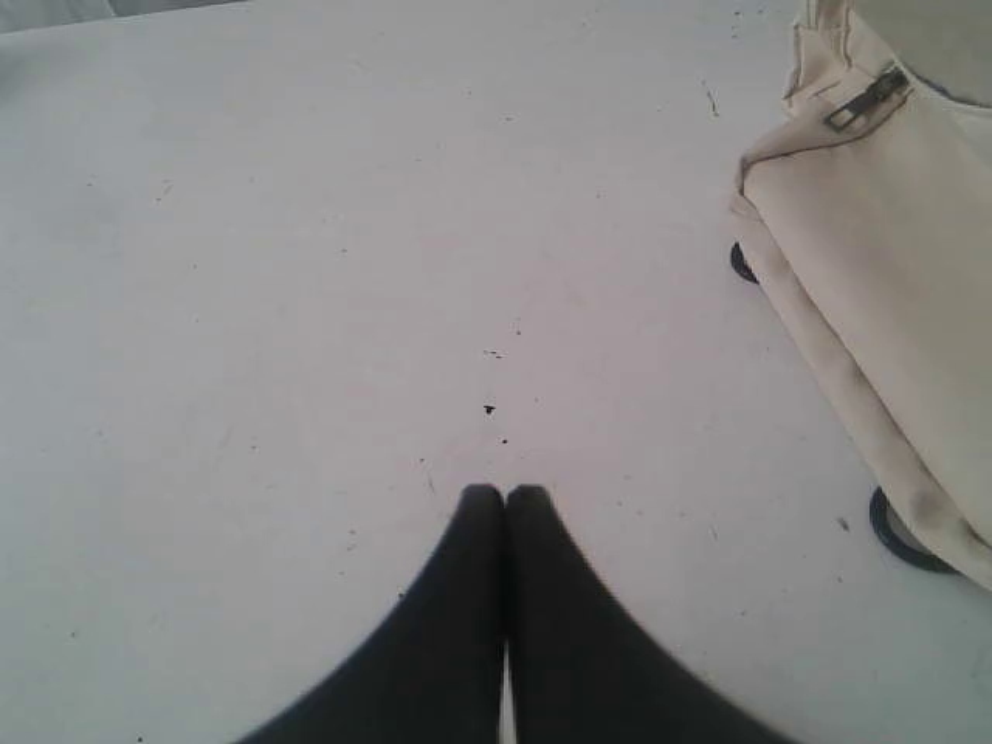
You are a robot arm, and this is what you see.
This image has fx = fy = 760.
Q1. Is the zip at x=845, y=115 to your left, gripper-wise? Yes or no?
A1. no

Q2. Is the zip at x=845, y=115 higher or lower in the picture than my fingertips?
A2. higher

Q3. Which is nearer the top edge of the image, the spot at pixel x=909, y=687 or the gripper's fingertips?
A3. the gripper's fingertips

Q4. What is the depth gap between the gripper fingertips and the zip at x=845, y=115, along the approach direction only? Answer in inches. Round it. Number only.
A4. 10

